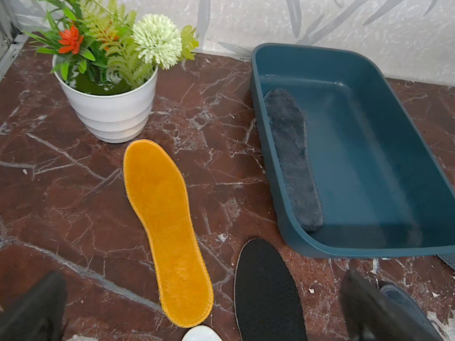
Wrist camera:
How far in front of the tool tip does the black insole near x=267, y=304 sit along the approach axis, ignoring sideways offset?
5.2in forward.
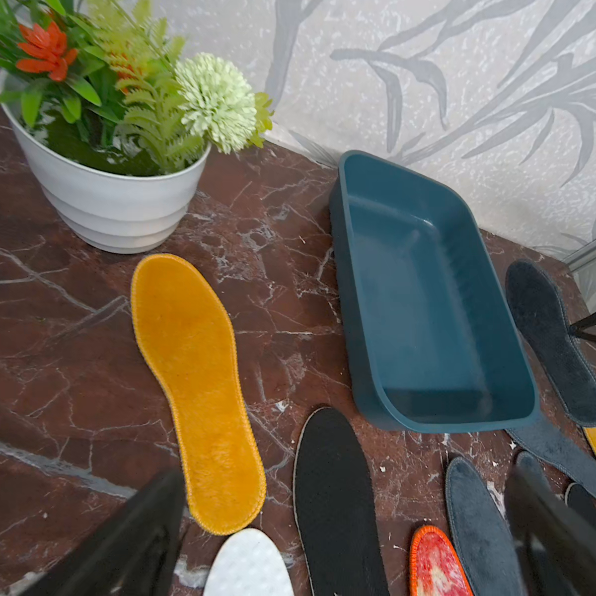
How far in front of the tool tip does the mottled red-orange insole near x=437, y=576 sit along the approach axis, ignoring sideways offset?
4.3in forward.
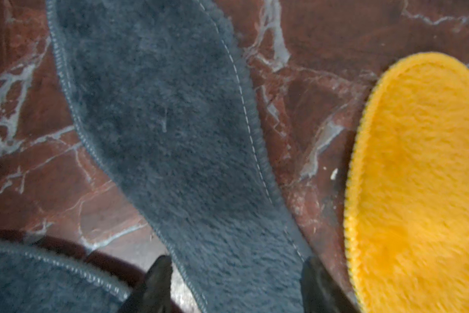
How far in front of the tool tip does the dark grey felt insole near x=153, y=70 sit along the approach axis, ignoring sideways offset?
2.0in forward.
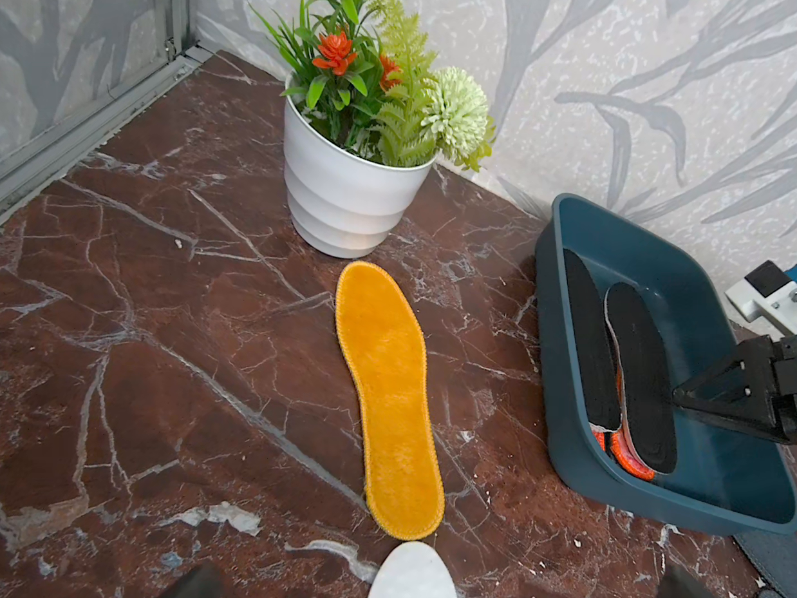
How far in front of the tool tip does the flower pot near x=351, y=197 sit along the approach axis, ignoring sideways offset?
11.6in forward.
